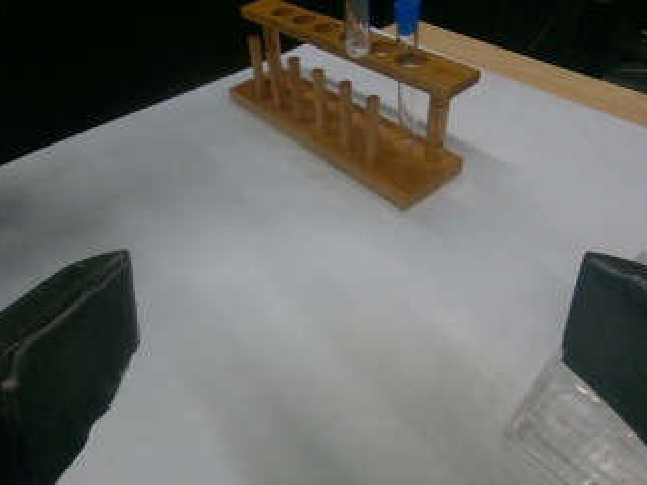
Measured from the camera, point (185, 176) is 15 inches away.
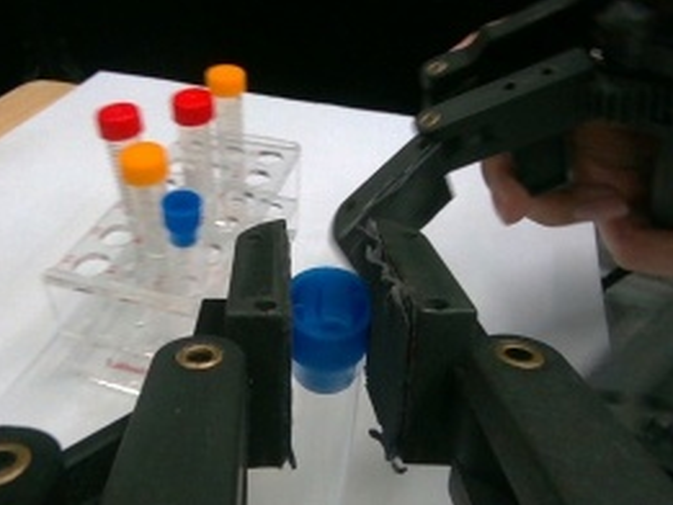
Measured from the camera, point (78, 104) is 21 inches away.
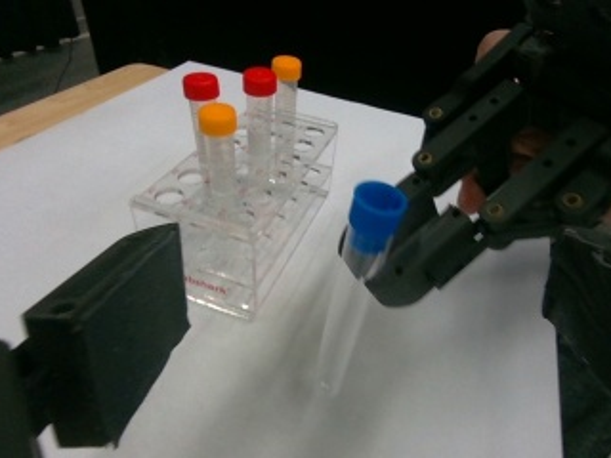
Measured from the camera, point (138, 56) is 56 inches away.
